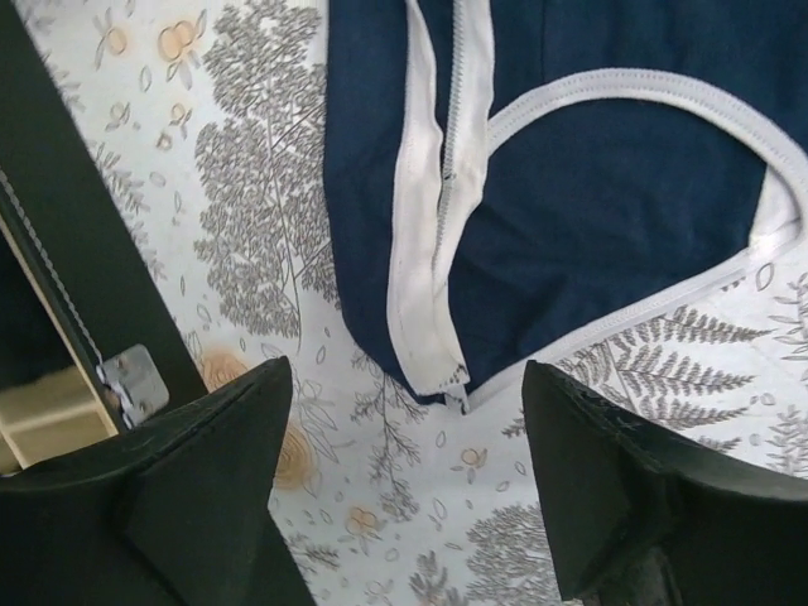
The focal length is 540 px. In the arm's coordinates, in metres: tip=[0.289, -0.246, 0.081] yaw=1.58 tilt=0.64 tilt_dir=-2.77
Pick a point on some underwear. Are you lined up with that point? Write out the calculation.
Underwear: pixel (441, 366)
Where the gripper would land if it went straight down: (433, 333)
Gap right in the image ≈ 0.003 m
Gap up in the image ≈ -0.013 m
Image right, in the arm's axes = (cos(yaw), sin(yaw)) = (cos(1.58), sin(1.58)) = (-0.009, 1.000)
Image up, in the arm's axes = (-sin(yaw), cos(yaw)) = (-1.000, -0.009)
Move = gap right × image right + gap up × image up = 0.003 × (-0.009, 1.000) + (-0.013) × (-1.000, -0.009) = (0.013, 0.003) m
New position = tip + move = (0.289, -0.246) + (0.013, 0.003) = (0.302, -0.243) m
Distance to move = √(0.013² + 0.003²) = 0.013 m
Lined up (within 0.02 m)? 0.013 < 0.02, so yes
